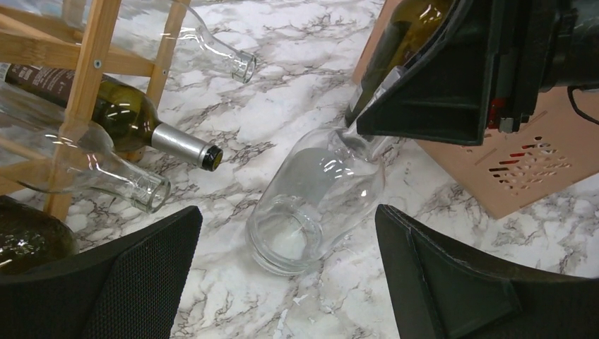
Which of the wine bottle at pixel <126, 114> or the dark bottle at pixel <38, 241> would a wiper moving upward from the image's bottom border reach sooner?
The dark bottle

Judged from the camera's view, is the sentence 'the dark bottle at pixel <38, 241> is not on the gripper's left' true or false?
False

If the image were displayed upside down on a monitor, which of the wine bottle at pixel <126, 114> or the dark bottle at pixel <38, 241> would a viewer see further up the screen?
The dark bottle

